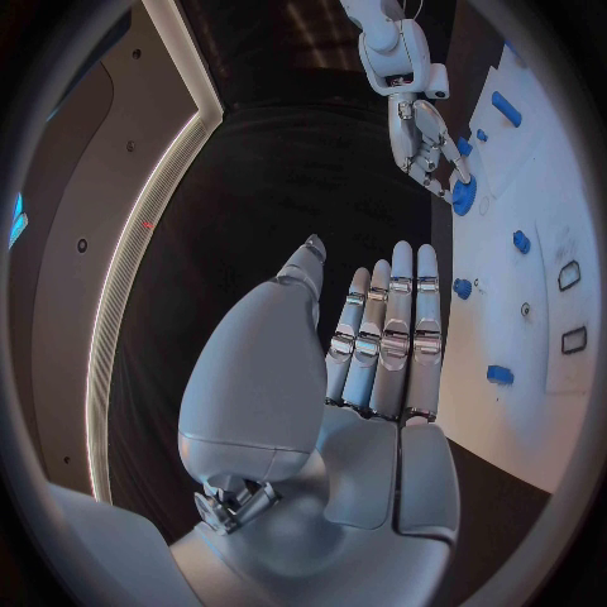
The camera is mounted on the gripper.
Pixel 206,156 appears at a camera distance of 96 centimeters.
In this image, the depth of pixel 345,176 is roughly 69 centimeters.
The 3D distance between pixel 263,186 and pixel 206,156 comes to 69 centimeters.
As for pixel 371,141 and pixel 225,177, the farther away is pixel 225,177.
